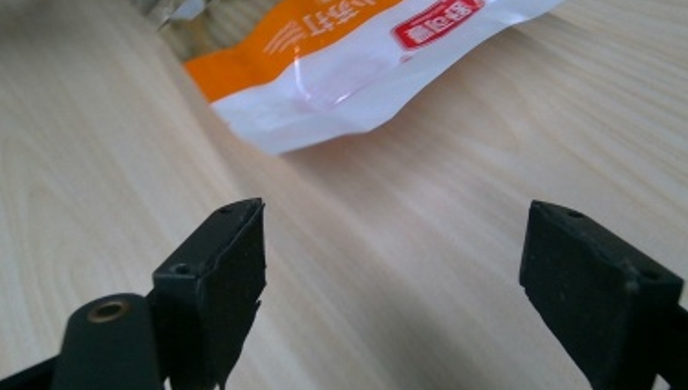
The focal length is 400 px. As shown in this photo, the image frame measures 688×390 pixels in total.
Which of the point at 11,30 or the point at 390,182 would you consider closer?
the point at 390,182

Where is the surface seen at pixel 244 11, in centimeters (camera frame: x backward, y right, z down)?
(-20.3, -5.0, -9.3)

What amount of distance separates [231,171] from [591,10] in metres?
0.192

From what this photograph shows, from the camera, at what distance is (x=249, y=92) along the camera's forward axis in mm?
171

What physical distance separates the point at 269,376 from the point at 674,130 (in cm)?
18.2

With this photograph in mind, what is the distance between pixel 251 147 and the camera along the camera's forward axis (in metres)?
0.184

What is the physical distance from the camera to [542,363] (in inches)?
4.90

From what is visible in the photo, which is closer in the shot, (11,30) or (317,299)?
(317,299)

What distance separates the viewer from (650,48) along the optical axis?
6.96 inches

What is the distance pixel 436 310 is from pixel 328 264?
0.140 ft

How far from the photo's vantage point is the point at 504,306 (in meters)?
0.134

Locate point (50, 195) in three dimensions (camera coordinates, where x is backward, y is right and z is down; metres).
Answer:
(-0.190, -0.138, 0.000)

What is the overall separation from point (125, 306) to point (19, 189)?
178mm

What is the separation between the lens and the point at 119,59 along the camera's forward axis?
0.230m

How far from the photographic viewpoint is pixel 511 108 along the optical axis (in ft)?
0.566

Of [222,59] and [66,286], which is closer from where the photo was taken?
[66,286]

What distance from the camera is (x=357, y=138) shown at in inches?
6.98

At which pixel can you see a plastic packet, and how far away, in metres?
[361, 37], 0.181 metres
